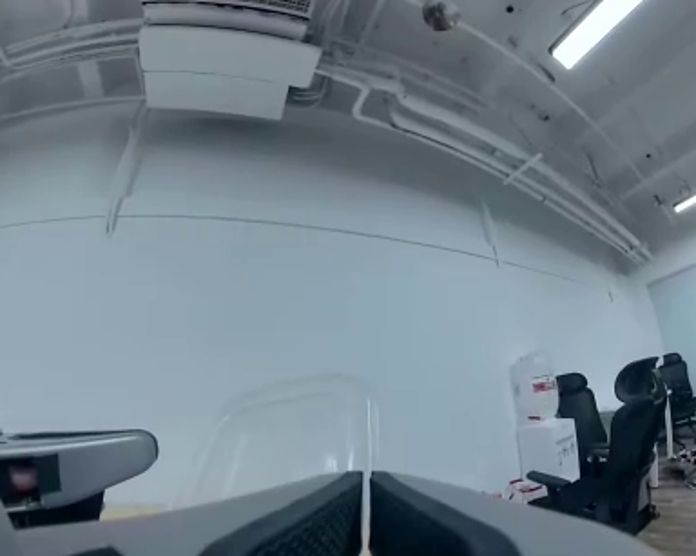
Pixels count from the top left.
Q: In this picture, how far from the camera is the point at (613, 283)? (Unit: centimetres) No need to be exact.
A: 315 centimetres
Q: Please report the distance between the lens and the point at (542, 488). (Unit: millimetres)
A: 1098 millimetres
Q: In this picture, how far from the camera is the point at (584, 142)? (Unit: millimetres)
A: 2647 millimetres
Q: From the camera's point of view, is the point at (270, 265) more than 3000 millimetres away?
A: no
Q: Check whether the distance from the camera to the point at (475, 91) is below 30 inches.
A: no
